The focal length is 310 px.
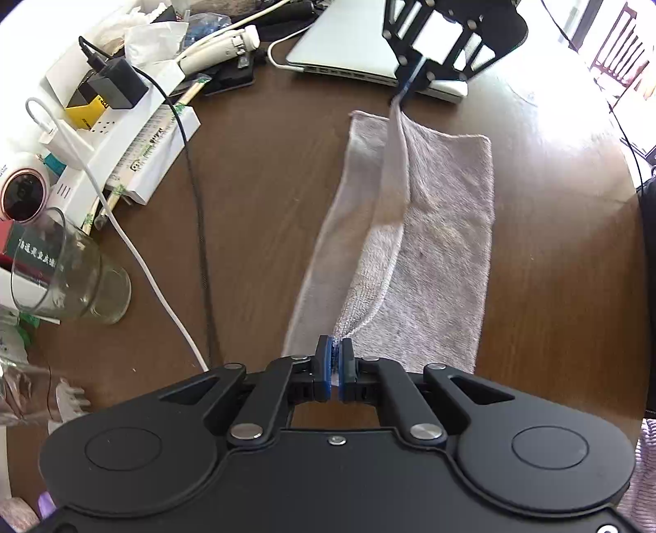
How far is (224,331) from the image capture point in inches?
8.77

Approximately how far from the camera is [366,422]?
198mm

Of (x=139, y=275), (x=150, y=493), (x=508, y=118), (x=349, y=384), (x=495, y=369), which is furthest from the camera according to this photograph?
(x=508, y=118)

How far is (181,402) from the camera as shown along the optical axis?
0.239 feet

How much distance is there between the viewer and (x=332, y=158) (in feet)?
0.90

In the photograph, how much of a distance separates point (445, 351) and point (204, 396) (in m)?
0.18

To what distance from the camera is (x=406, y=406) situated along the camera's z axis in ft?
0.23

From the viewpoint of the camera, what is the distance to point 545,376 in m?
0.20

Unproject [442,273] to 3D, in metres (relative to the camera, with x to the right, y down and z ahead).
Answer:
(0.085, 0.004, 0.231)

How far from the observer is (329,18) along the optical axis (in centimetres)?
33.4

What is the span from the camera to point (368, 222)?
249 millimetres

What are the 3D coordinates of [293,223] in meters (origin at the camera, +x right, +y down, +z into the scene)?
(-0.033, -0.037, 0.251)

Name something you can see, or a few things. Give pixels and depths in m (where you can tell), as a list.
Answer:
- pale pink-white terry towel (443,245): 0.238 m
- glass (69,270)
- brown wooden table (254,229): 0.251 m
- black charger (119,82): 0.195 m
- silver laptop (352,49): 0.304 m

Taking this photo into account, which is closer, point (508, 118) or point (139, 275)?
point (139, 275)

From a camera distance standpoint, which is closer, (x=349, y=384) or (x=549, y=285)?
(x=349, y=384)

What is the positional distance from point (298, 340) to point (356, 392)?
0.413 feet

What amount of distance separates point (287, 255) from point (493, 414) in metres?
0.20

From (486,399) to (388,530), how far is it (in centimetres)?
5.3
